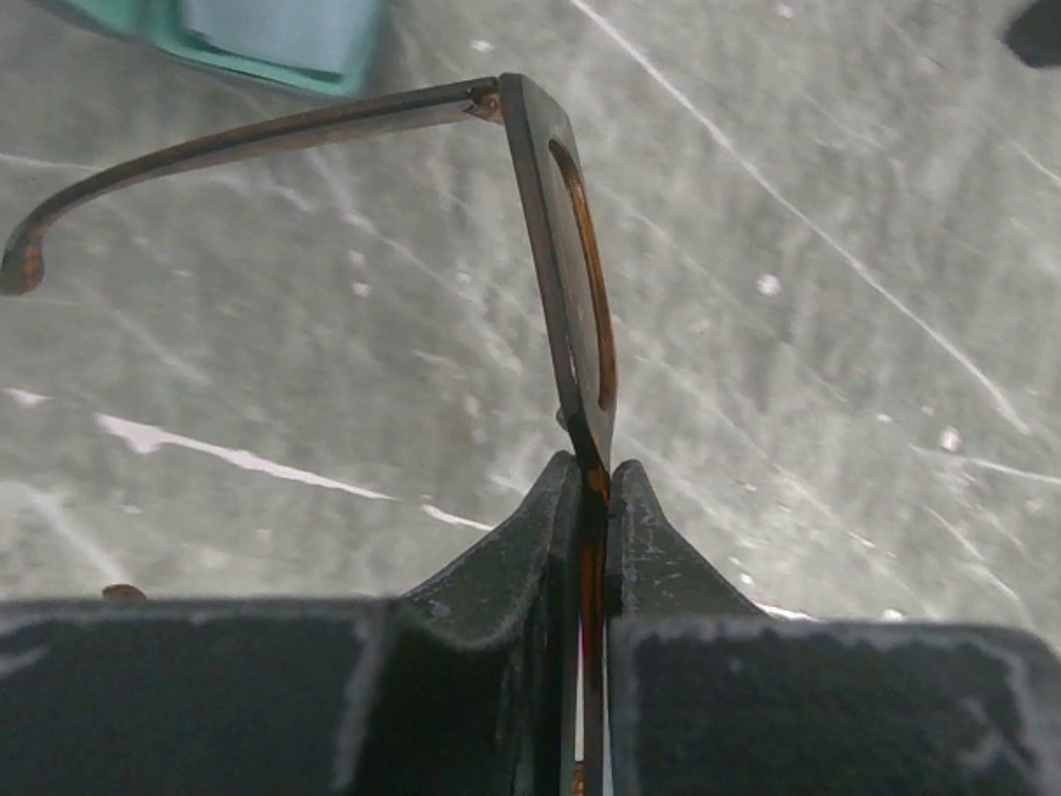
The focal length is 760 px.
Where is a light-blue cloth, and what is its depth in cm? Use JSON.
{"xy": [284, 9], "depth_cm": 24.3}
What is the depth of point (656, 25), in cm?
26.5
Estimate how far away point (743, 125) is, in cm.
27.2
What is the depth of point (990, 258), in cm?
28.8
